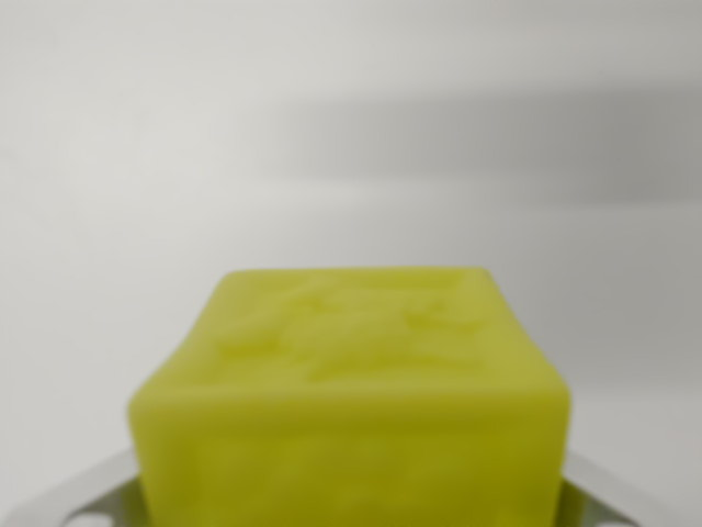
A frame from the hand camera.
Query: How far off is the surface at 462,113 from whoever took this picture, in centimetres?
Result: 32.4
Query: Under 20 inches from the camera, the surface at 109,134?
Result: yes
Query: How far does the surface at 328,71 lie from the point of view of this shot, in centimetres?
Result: 32.0
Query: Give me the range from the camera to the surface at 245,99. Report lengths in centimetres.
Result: 32.7
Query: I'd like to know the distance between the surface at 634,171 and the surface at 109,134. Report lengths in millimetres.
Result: 314
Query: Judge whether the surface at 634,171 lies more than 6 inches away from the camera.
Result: yes
